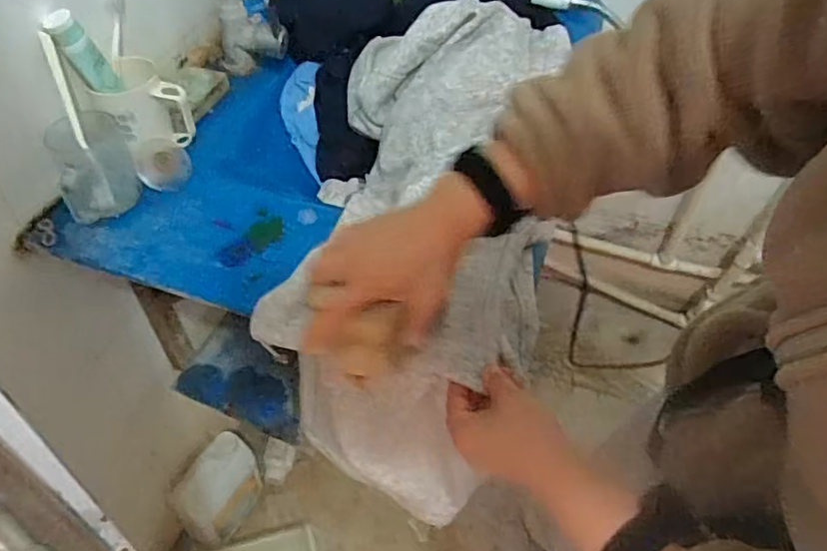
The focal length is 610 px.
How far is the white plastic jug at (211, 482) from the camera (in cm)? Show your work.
Edges: (250, 447), (186, 533)
Actual size ~ 20.4 cm
Apparent size = sqrt((250 - 186)**2 + (533 - 447)**2) = 107 px
Depth = focal length * actual size / apparent size = 610 * 20.4 / 107 = 116.3 cm
